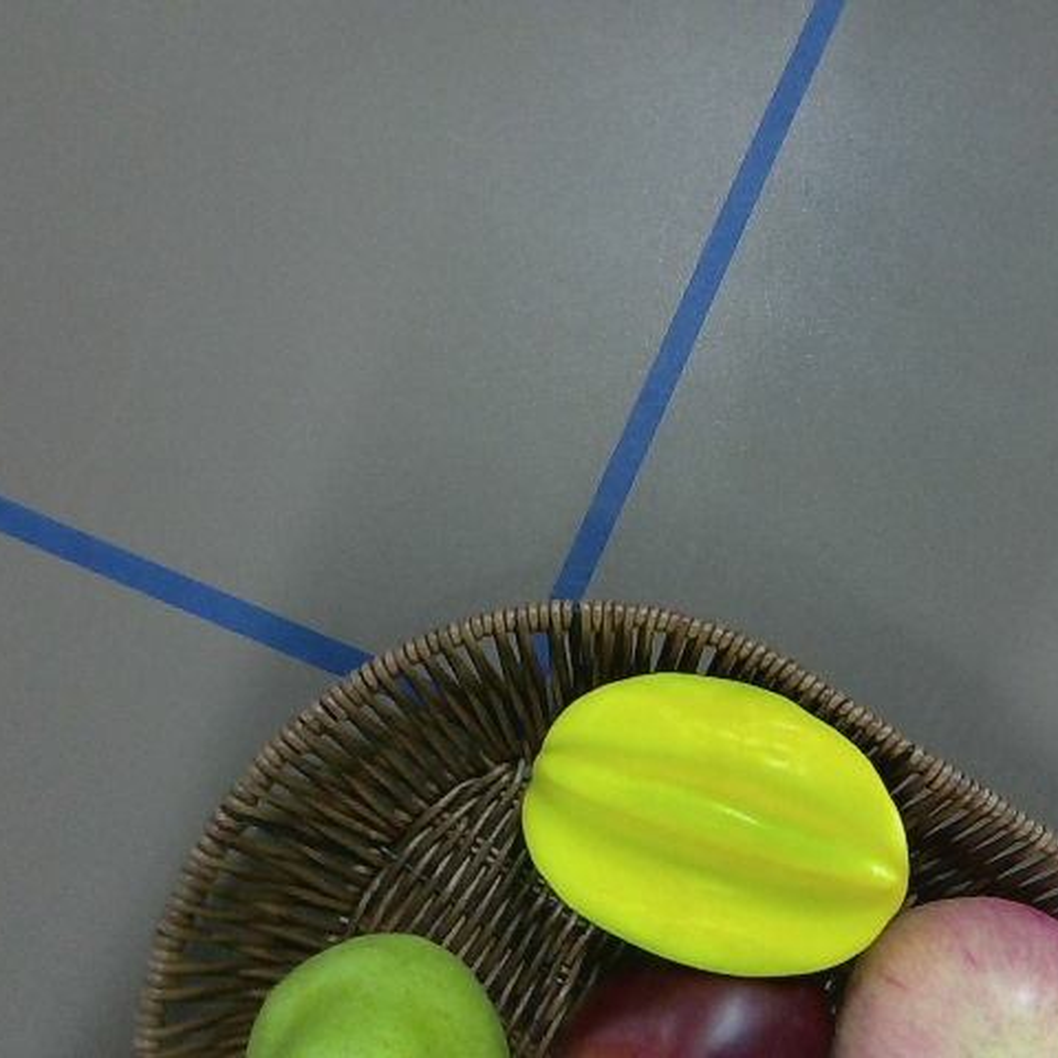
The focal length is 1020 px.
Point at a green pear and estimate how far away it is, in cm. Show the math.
Pixel: (382, 992)
Opposite edges: (270, 995), (486, 995)
Size in the image = 486 − 270 = 216 px
True size ≈ 5.6 cm
Distance = focal length × true size ÷ size in the image = 1020 × 5.6 ÷ 216 = 26.4 cm
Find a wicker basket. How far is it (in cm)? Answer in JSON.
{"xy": [373, 821], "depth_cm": 30.2}
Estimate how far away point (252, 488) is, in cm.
33.1
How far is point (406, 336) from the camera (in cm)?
34.2
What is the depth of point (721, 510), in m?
0.339
